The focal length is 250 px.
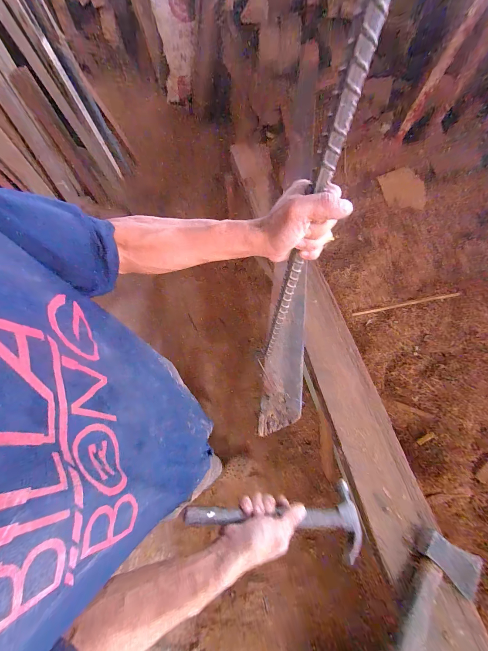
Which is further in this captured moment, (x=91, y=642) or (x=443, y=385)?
(x=443, y=385)

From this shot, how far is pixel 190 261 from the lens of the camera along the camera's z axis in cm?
34.7

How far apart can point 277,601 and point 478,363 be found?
1.160 metres

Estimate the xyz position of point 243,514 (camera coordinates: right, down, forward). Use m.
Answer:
(-0.001, 0.276, 0.366)

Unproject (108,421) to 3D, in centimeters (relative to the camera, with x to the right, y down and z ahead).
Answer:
(-14.9, 10.6, 27.7)

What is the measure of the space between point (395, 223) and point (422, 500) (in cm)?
100.4

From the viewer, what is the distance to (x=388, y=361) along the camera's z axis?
3.005ft

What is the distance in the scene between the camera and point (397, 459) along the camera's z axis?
0.541 m

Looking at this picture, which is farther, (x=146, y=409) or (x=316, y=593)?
(x=316, y=593)

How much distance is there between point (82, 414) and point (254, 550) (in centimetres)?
28.7

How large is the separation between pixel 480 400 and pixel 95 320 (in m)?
1.073

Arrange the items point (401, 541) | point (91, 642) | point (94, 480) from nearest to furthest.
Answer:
point (94, 480) → point (91, 642) → point (401, 541)

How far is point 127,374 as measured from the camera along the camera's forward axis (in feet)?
1.157

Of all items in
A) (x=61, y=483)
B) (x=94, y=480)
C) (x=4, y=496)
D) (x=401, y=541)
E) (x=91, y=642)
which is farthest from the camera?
(x=401, y=541)

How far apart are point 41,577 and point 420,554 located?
59.7 cm

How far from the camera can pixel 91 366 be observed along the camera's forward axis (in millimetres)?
281

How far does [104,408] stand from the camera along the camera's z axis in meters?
0.277

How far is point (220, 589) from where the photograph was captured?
0.308 metres

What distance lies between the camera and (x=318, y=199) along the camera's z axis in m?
0.264

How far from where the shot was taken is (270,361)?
0.649 metres

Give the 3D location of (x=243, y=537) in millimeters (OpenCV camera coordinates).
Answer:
(-1, 290, 344)

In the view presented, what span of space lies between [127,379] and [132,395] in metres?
0.023

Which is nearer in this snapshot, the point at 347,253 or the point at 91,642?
the point at 91,642
